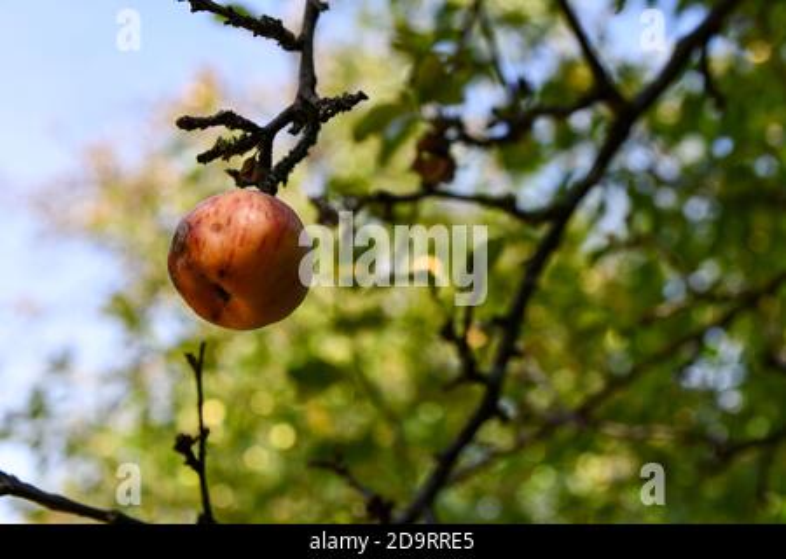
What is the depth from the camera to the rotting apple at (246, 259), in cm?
104.6
